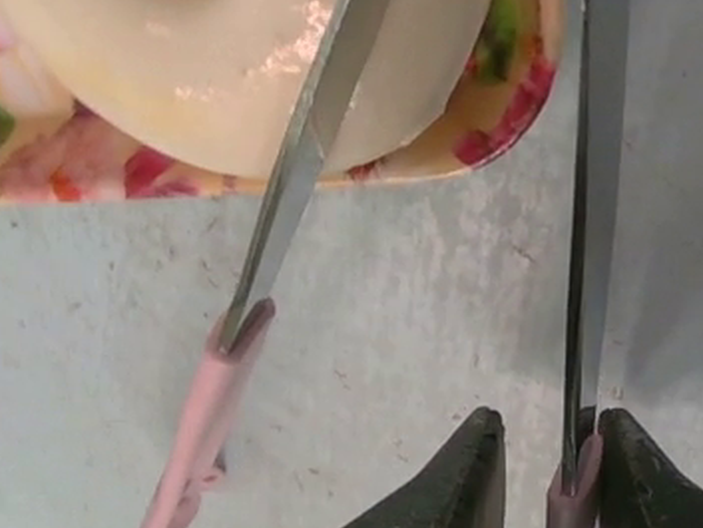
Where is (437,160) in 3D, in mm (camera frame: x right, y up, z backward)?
(12, 14, -120)

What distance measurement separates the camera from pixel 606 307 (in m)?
0.14

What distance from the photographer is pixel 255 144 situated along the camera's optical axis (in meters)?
0.11

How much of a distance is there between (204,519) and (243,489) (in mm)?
20

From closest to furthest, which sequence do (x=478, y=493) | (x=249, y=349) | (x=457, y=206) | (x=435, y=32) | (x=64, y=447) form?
(x=435, y=32), (x=478, y=493), (x=457, y=206), (x=249, y=349), (x=64, y=447)

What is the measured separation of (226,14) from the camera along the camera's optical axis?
10.5 cm

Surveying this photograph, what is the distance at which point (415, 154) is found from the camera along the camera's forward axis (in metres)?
0.12

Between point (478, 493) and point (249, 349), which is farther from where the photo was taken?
point (249, 349)

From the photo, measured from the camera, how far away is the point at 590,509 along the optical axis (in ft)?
0.49

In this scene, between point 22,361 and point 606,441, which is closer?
point 606,441

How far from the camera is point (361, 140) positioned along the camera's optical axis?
0.11 meters

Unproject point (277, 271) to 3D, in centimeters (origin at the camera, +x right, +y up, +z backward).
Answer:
(-1.3, -0.2, -16.8)

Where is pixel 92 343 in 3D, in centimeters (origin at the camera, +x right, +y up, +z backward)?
(-5.4, -1.8, -20.3)

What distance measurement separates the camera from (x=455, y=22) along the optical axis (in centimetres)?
9.8

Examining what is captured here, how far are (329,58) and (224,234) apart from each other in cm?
7.3

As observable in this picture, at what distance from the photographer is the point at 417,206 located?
0.480ft

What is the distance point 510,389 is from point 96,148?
82 mm

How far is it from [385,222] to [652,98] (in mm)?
51

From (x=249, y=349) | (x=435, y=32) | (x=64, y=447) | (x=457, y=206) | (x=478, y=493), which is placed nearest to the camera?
(x=435, y=32)

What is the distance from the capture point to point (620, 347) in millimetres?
142
